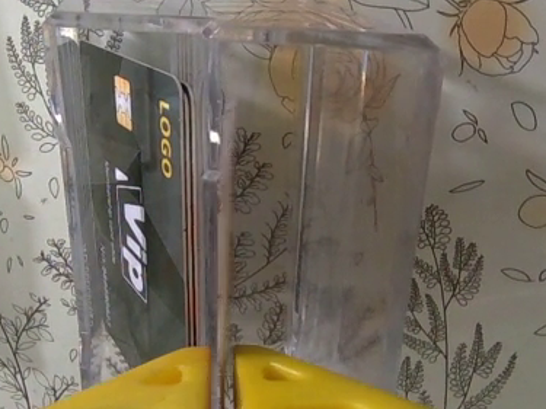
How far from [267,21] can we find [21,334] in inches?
5.32

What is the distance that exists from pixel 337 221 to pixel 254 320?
0.041 metres

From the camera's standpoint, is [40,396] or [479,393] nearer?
[479,393]

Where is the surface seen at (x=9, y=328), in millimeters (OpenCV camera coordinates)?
(-89, 42, 188)

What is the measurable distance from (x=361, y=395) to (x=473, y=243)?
92 mm

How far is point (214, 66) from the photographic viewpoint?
4.04 inches

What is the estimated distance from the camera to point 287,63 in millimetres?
140

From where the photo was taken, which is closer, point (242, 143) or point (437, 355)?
point (242, 143)

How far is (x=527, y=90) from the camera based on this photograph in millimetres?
138

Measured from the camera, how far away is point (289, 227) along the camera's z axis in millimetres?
159

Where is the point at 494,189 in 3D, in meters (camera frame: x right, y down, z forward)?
(0.055, -0.004, 0.149)

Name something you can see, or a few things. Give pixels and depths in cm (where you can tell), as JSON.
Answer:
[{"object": "clear tray", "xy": [328, 47]}, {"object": "credit cards", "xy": [127, 201], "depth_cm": 12.6}]

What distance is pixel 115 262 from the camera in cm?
14.0

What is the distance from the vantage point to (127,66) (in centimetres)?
11.3

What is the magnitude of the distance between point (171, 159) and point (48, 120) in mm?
62

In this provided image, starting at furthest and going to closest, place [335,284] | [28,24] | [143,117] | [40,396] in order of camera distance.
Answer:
[40,396] → [335,284] → [28,24] → [143,117]

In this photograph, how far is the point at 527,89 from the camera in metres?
0.138

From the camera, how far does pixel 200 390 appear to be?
0.075 meters
